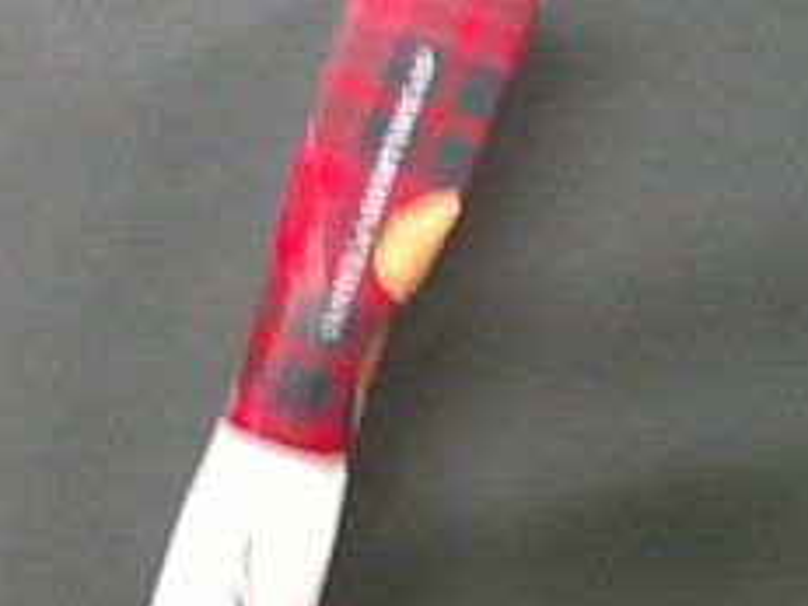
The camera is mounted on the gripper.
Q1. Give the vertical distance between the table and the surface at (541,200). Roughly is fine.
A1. Approximately 0 mm.

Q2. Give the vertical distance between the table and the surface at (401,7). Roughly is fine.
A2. Approximately 100 mm.

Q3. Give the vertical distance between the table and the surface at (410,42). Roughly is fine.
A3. Approximately 100 mm.

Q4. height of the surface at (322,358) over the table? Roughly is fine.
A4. Approximately 93 mm.

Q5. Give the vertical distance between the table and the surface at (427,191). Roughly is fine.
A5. Approximately 97 mm.

